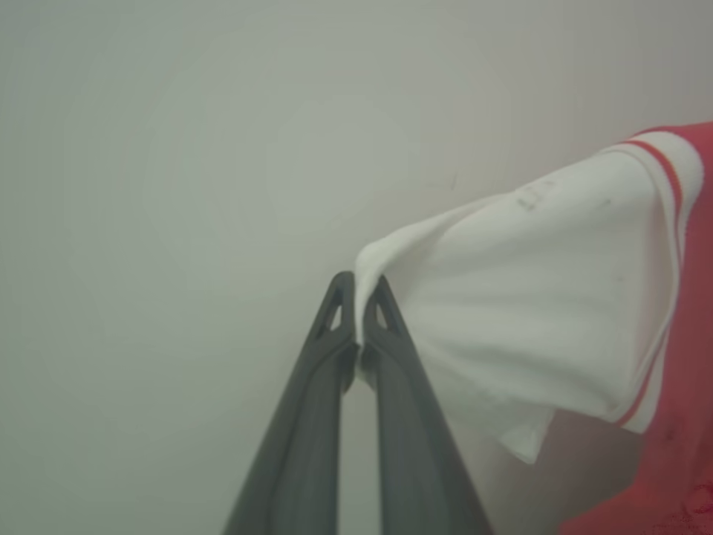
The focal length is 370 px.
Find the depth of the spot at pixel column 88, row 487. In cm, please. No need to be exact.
Approx. 31cm.
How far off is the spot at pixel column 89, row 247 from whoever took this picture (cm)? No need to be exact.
Approx. 25cm.
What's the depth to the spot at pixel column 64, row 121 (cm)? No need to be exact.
Approx. 22cm.
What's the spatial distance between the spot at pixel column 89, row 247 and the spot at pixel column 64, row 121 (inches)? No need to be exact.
Approx. 3in.
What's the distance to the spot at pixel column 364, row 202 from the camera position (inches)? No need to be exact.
Approx. 10in.
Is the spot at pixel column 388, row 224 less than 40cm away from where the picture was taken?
Yes.
